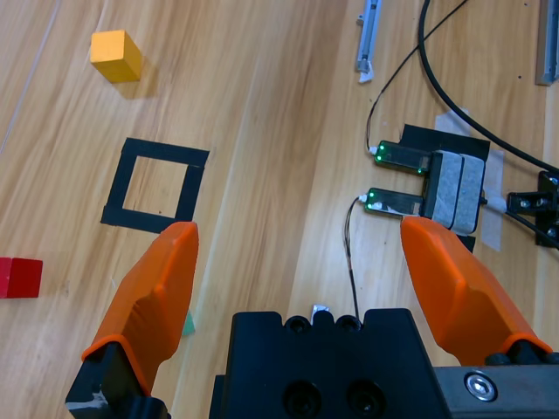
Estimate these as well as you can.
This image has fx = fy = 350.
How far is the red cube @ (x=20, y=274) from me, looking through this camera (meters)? 0.345 meters
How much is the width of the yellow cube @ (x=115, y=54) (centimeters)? 5.6 centimeters
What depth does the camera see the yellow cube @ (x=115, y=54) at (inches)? 14.8 inches
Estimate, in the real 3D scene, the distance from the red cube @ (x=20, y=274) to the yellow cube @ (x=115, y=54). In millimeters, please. 253 millimeters
